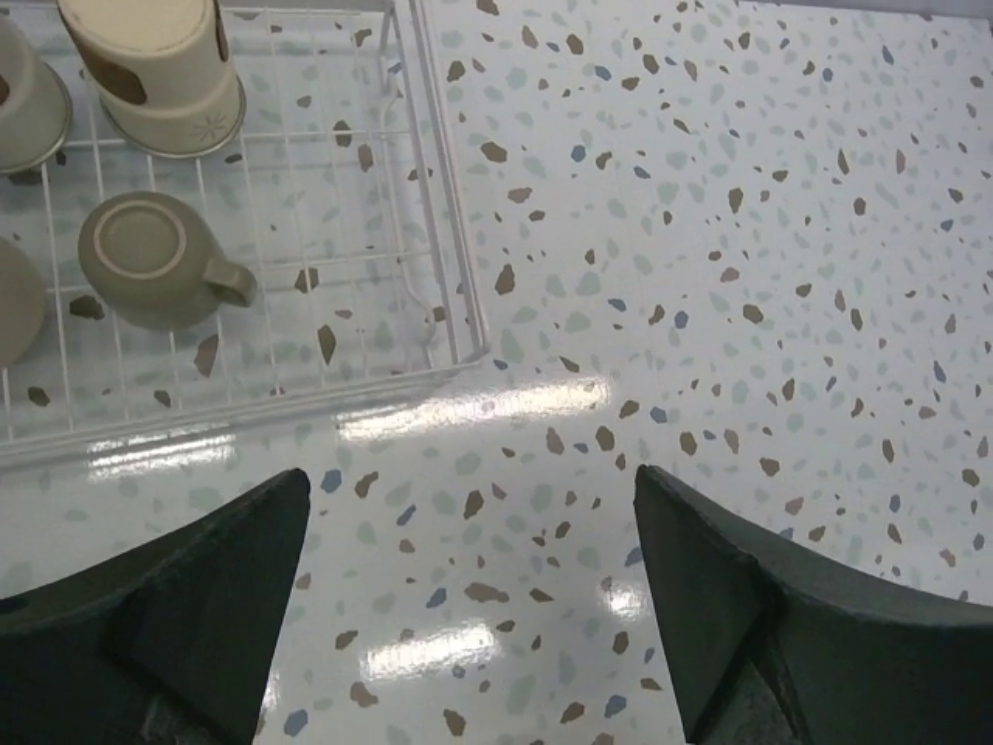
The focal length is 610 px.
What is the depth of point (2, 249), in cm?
29.3
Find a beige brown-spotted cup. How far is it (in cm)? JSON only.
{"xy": [155, 70], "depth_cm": 28.3}
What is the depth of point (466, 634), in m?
0.400
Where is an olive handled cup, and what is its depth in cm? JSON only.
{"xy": [148, 256], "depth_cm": 28.9}
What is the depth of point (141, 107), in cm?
30.5
